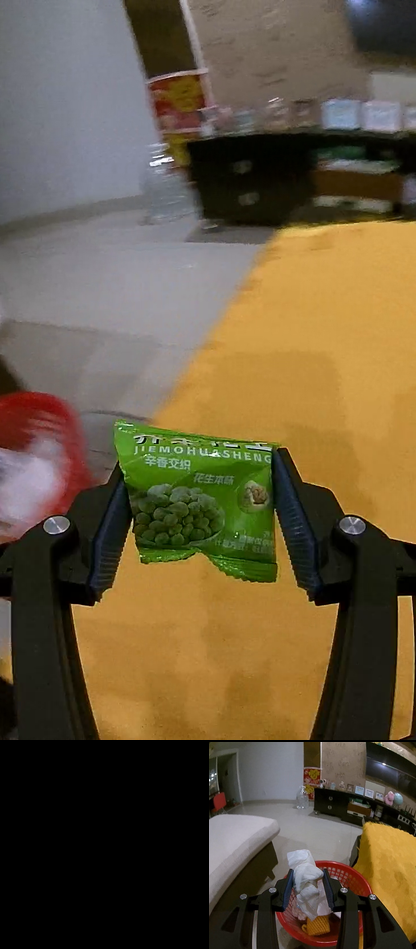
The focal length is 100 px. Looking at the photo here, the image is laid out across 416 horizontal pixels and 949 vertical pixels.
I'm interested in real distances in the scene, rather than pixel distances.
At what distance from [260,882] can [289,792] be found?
201.3 cm

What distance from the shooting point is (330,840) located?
101.8cm

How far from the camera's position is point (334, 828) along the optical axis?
1.215 metres

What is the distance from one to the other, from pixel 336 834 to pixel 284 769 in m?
1.798

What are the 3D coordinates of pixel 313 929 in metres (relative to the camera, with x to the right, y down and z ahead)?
(0.006, 0.196, 0.167)

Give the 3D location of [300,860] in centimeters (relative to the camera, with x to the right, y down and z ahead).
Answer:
(-1.5, 1.9, 12.4)

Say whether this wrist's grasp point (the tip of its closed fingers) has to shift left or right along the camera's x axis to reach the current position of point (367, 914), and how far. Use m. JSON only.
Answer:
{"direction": "right", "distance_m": 0.050}

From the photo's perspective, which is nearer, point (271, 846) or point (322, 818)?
point (271, 846)

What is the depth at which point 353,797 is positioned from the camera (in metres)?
1.155

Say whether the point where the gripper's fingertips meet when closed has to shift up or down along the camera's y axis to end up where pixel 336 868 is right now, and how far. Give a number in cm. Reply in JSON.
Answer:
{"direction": "down", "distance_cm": 2.2}

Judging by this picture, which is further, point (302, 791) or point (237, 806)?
point (237, 806)

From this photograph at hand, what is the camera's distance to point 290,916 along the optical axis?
0.602 ft

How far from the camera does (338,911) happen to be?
0.063 meters

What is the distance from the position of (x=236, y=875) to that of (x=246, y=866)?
0.210ft

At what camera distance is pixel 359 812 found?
4.107ft

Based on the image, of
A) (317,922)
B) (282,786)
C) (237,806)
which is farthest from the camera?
(237,806)

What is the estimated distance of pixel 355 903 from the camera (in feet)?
0.190

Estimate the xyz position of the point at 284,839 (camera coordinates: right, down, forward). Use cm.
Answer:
(-29.9, -6.4, 100.1)

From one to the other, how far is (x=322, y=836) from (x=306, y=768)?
138.6cm

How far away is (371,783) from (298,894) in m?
1.847

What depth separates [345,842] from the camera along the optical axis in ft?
3.280

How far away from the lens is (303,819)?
54.88 inches

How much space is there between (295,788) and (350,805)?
122.8 centimetres

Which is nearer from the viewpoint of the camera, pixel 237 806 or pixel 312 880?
pixel 312 880

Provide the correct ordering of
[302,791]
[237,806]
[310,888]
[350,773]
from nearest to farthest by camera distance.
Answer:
[310,888] → [350,773] → [302,791] → [237,806]

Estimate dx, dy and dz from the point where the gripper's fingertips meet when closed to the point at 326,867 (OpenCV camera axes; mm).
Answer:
(46, 21, 132)

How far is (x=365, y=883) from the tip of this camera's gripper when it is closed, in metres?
0.156
